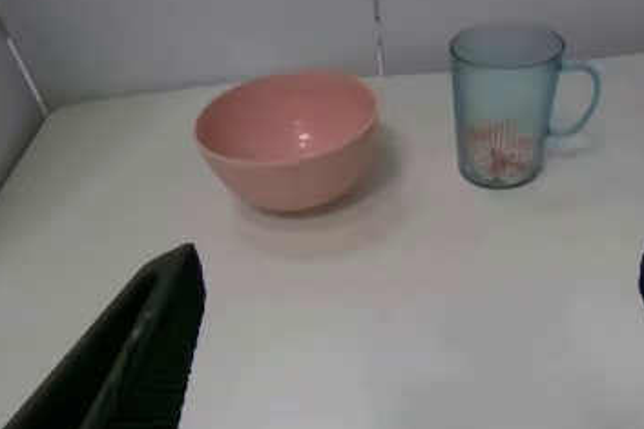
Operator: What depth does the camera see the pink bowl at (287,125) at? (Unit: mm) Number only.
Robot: 517
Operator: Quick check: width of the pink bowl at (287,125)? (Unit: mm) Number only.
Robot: 142
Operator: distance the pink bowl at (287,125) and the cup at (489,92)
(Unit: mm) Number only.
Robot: 178
